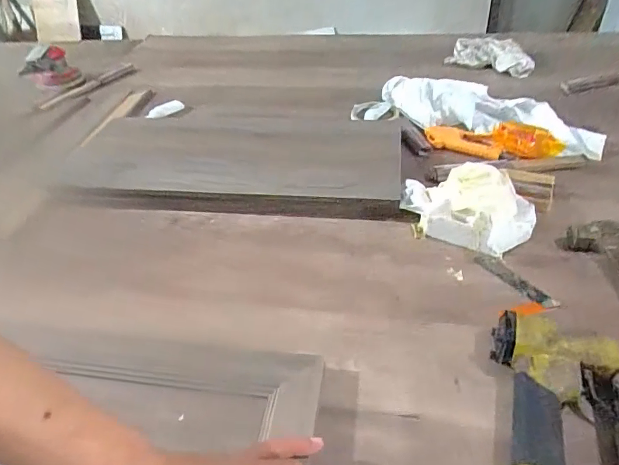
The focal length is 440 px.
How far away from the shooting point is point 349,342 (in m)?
0.457

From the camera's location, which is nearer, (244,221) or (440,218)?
(440,218)

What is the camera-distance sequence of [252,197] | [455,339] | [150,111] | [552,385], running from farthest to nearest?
[150,111]
[252,197]
[455,339]
[552,385]

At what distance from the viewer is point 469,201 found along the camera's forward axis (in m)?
0.541

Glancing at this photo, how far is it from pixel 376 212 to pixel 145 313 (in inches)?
12.68

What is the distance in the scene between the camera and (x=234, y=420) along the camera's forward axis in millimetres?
392

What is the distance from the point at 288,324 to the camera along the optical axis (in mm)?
478

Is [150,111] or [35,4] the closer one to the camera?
[150,111]

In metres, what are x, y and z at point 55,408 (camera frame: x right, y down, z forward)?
(-0.172, 0.119, 0.296)

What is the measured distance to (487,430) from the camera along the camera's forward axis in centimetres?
36.9

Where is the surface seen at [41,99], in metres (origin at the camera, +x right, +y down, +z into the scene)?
(-0.593, -0.293, 0.966)

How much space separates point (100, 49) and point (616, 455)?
124.1cm

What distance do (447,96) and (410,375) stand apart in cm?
52.8

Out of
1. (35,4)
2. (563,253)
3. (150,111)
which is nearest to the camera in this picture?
(563,253)

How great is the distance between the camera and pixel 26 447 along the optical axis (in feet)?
0.930

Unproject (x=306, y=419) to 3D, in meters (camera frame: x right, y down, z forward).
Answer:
(-0.002, 0.166, 0.389)

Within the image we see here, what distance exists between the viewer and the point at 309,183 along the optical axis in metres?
0.611

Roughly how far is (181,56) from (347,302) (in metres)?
0.890

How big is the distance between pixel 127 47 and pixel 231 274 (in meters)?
0.830

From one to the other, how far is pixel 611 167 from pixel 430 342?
39.5 centimetres

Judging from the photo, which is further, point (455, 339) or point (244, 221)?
point (244, 221)

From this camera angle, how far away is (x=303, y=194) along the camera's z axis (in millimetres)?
605

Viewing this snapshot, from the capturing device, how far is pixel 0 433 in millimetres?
282
